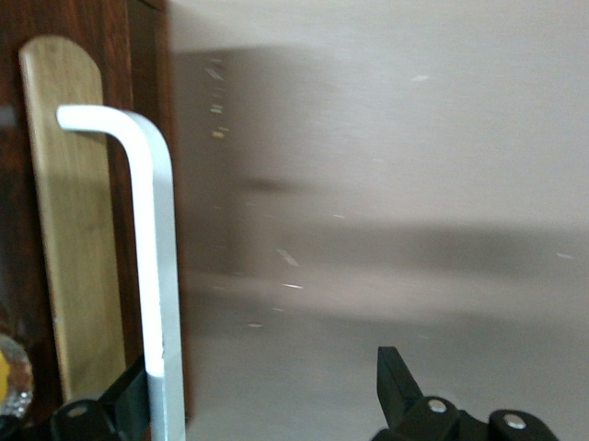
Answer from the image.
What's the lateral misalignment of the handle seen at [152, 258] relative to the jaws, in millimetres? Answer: left 38
